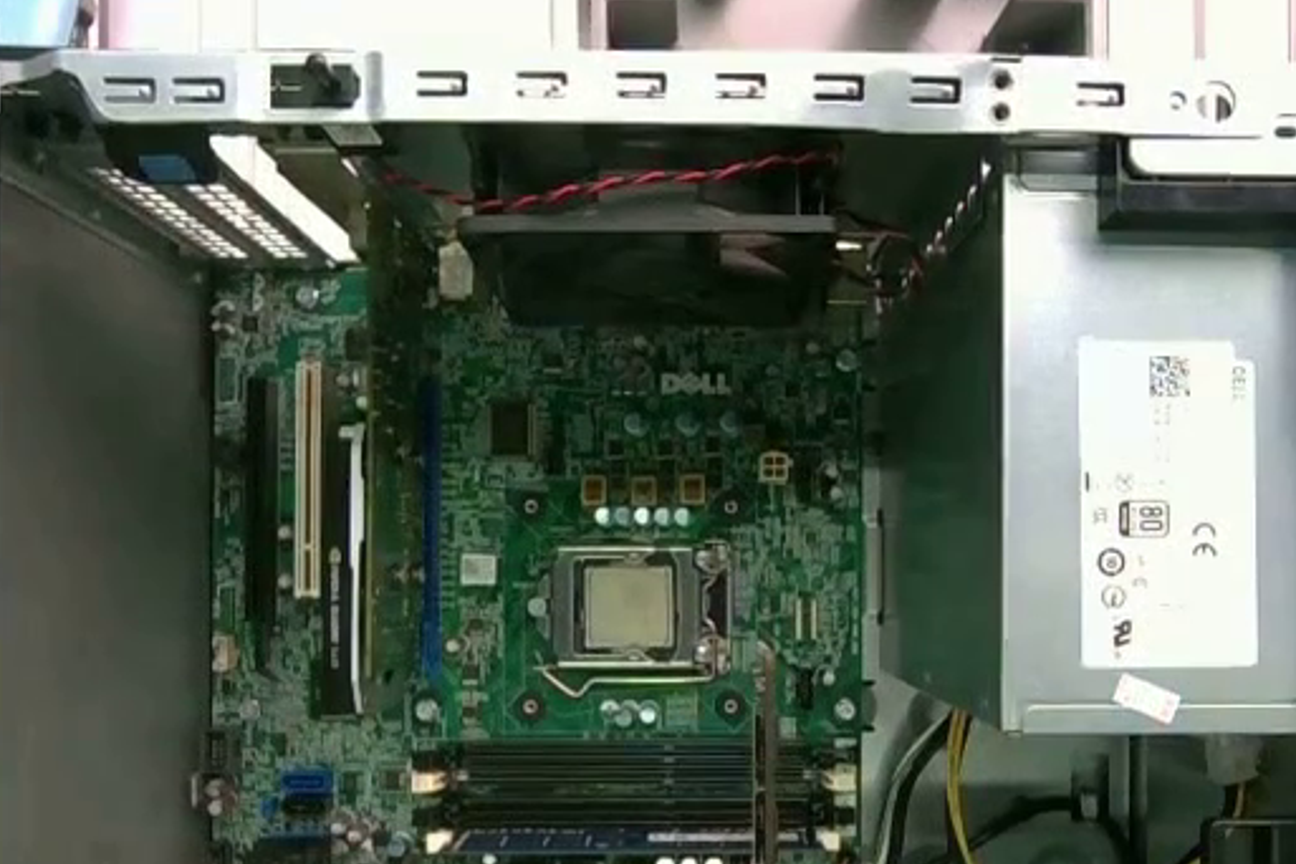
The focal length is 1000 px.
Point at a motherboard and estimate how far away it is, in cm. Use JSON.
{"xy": [516, 557], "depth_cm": 37.6}
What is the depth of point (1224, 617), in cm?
23.8
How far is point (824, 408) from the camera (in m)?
0.379
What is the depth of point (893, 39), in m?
0.388
